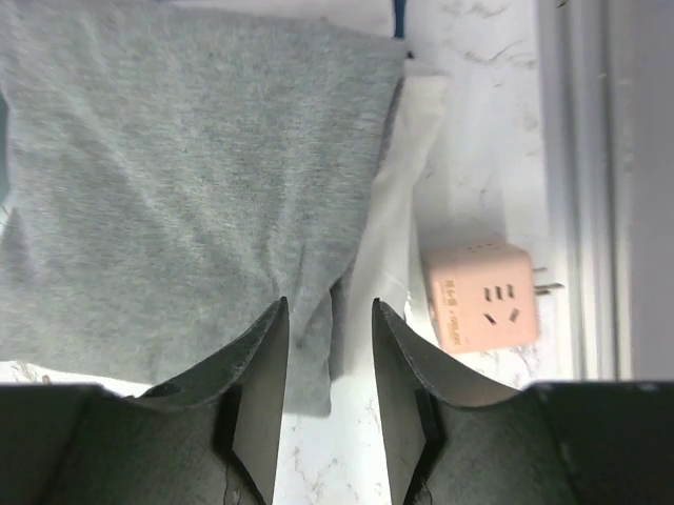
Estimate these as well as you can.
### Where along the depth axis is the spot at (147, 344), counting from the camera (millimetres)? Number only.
200

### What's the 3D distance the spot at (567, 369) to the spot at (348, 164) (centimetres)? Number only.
23.8

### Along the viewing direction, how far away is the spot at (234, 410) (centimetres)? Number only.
6.9

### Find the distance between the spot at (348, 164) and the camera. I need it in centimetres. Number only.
17.0

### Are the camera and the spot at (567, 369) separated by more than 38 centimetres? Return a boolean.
False

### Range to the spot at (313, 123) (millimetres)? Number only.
172

